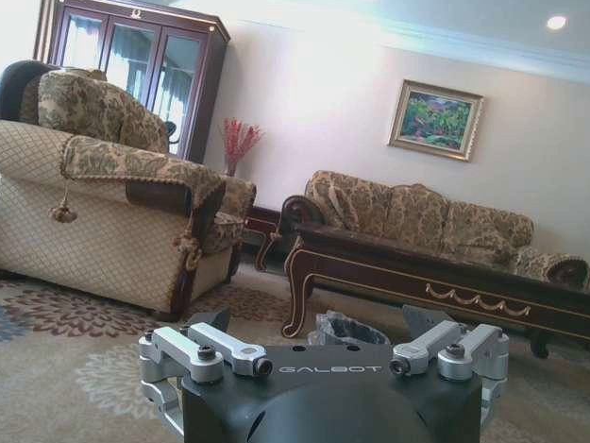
Give me the range from the camera to the surface at (511, 15).
[a] 3.10 m
[b] 0.72 m
[c] 1.49 m
[a]
Give me the range from the camera to the surface at (10, 230).
[a] 1.57 m
[b] 1.06 m
[a]
Give me the range from the camera to the surface at (91, 22).
[a] 1.78 m
[b] 3.52 m
[c] 0.90 m
[b]
Give me the range from the camera to the surface at (19, 403).
[a] 0.87 m
[b] 1.59 m
[a]
